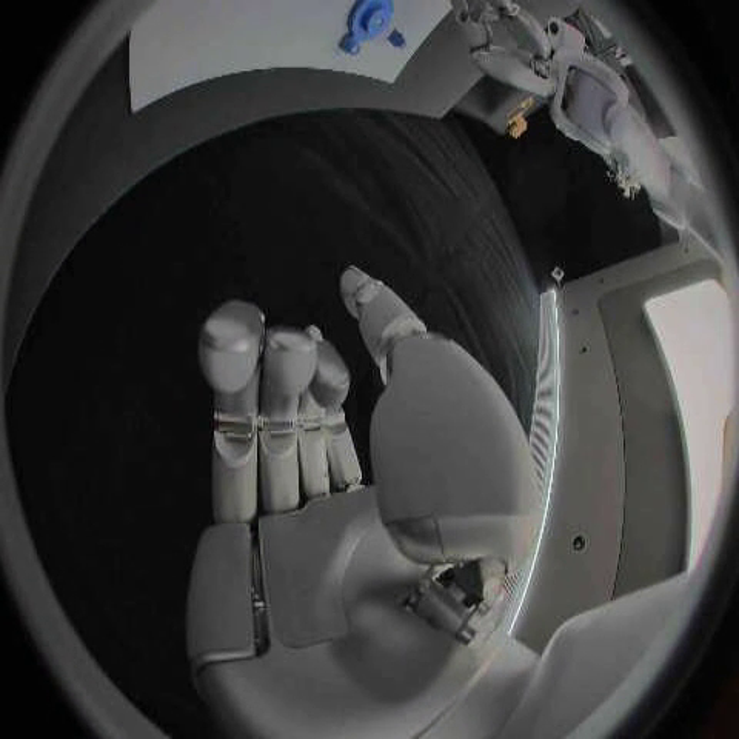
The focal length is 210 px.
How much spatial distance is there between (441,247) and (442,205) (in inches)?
11.28

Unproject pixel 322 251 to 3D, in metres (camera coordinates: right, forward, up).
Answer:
(-0.141, 0.677, 0.332)

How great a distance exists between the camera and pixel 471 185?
135.8 centimetres

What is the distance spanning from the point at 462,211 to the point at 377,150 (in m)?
0.712

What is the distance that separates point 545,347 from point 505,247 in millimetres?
989

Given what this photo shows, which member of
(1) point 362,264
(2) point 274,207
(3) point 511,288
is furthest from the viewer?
(3) point 511,288

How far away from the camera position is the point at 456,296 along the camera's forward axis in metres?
1.042

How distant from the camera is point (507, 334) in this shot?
1.357 meters

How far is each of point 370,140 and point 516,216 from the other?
83.46 inches

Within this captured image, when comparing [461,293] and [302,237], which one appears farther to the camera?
[461,293]

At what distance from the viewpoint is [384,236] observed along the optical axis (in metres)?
0.822

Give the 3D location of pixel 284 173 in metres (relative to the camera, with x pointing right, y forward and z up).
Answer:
(-0.290, 0.602, 0.581)

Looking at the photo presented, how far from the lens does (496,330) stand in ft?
4.140

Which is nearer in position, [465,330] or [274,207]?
[274,207]

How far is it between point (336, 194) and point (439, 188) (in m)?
0.793

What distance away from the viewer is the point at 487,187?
5.093 ft

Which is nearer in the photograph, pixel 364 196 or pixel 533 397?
pixel 364 196

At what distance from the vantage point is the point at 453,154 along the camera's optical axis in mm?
1276

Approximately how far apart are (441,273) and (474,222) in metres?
0.704

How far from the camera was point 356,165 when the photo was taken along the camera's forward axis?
775mm

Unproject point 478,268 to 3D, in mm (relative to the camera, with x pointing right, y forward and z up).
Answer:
(773, 1205, 542)

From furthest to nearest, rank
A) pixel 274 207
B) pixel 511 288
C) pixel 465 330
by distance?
1. pixel 511 288
2. pixel 465 330
3. pixel 274 207

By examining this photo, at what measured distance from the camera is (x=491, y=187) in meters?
1.630
